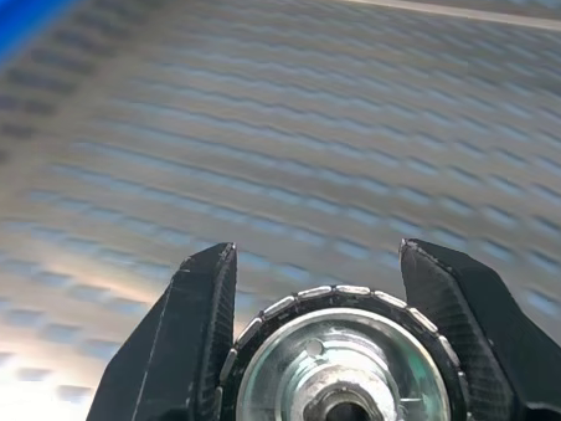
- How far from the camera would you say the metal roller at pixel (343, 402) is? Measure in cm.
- 6.9 cm.
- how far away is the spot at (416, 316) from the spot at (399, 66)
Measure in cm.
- 21.4 cm.
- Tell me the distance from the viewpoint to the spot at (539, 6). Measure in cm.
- 26.3 cm.
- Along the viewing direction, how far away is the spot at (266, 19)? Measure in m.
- 0.294 m.
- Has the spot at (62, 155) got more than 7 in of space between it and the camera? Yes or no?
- Yes.
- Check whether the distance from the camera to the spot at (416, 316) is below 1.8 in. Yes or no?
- No.
